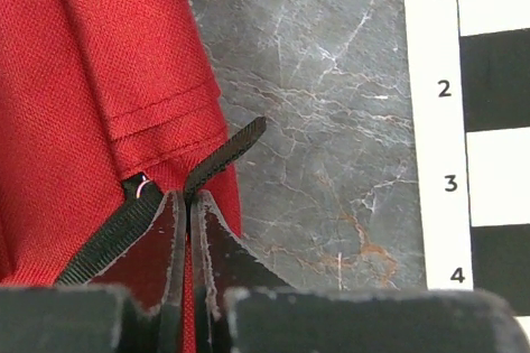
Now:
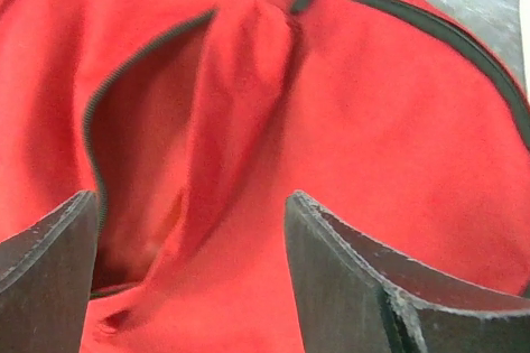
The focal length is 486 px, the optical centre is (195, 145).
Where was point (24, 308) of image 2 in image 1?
on the gripper
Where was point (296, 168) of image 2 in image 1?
hidden
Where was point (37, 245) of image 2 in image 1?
on the gripper
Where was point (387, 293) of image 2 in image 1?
on the gripper
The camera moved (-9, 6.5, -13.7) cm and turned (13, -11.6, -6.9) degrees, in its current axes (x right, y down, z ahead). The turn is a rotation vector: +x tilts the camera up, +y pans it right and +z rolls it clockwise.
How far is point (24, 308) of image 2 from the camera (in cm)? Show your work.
In image 1: it moves with the camera, so can't triangulate
Depth ≈ 8.4 cm
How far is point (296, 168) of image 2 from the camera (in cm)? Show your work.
In image 1: hidden, so can't triangulate
Depth ≈ 28.3 cm
